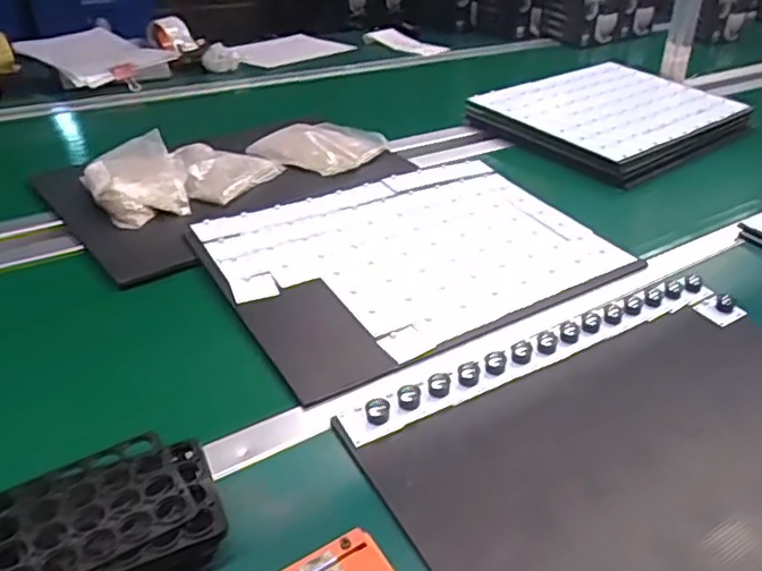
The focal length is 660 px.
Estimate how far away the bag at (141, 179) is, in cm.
91.4
